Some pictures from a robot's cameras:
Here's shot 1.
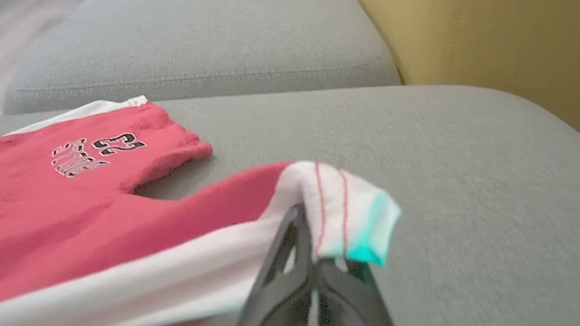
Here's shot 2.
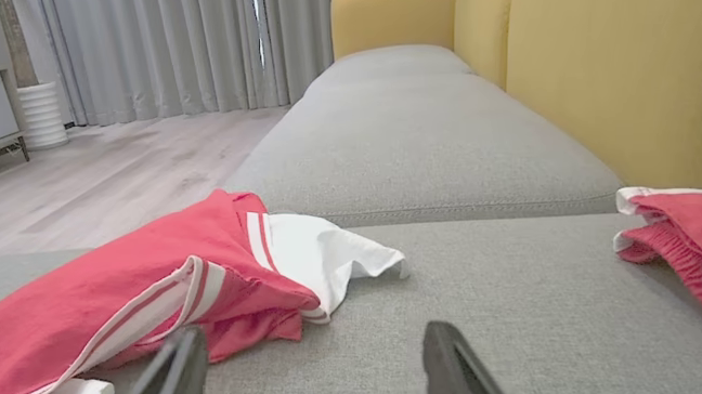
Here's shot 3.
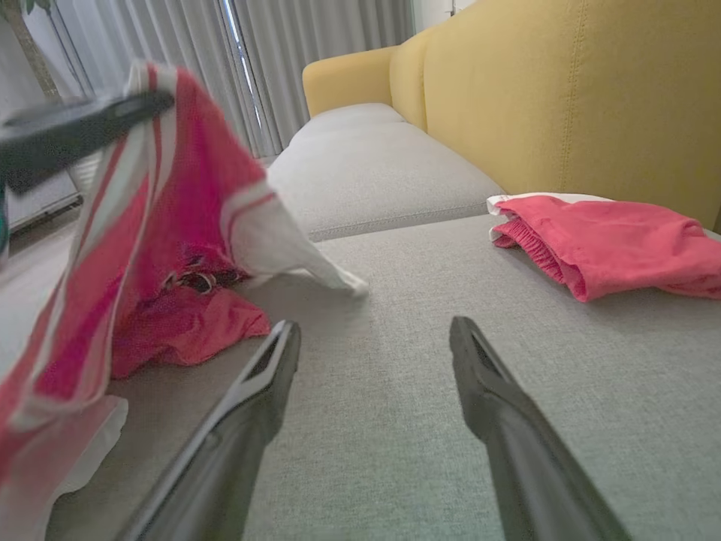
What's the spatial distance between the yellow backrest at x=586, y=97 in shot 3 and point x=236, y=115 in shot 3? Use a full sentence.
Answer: The estimated distance from point x=236, y=115 in shot 3 to the yellow backrest at x=586, y=97 in shot 3 is 3.41 m.
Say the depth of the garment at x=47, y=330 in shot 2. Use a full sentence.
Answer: The depth of the garment at x=47, y=330 in shot 2 is 0.26 m.
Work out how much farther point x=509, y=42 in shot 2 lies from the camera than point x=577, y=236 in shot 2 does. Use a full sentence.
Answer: Compared with point x=577, y=236 in shot 2, point x=509, y=42 in shot 2 is farther from the lens by 1.16 m.
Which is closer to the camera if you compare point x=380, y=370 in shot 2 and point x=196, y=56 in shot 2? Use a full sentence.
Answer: Out of point x=380, y=370 in shot 2 and point x=196, y=56 in shot 2, closest to the camera is point x=380, y=370 in shot 2.
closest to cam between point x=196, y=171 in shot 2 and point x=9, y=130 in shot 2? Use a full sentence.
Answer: Measured from the camera, the closer of point x=196, y=171 in shot 2 and point x=9, y=130 in shot 2 is point x=196, y=171 in shot 2.
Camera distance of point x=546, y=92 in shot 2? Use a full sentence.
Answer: The camera sees point x=546, y=92 in shot 2 at a depth of 1.19 m.
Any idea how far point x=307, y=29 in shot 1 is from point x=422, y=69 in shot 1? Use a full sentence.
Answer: The straight-line distance between point x=307, y=29 in shot 1 and point x=422, y=69 in shot 1 is 0.18 m.
